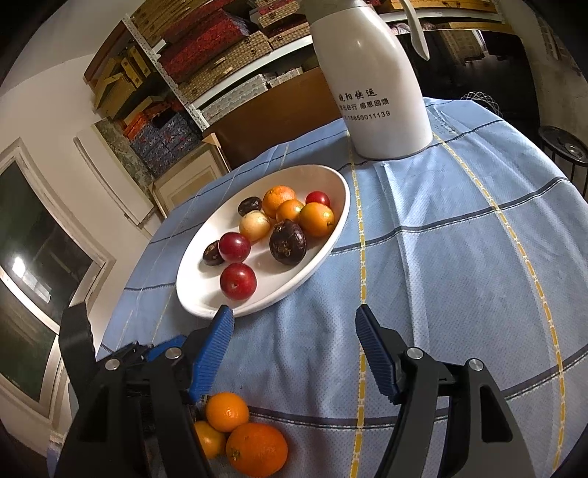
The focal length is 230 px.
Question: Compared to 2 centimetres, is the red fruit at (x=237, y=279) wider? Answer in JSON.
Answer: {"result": true}

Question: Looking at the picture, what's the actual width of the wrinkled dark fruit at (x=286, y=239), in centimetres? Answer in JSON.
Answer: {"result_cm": 4.2}

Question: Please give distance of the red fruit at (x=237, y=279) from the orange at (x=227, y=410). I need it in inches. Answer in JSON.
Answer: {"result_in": 4.9}

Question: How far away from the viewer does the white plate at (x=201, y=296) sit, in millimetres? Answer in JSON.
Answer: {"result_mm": 267}

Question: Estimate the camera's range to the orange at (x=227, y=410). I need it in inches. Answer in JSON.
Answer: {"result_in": 5.4}

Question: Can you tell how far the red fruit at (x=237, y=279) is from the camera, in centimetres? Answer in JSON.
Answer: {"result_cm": 21.6}

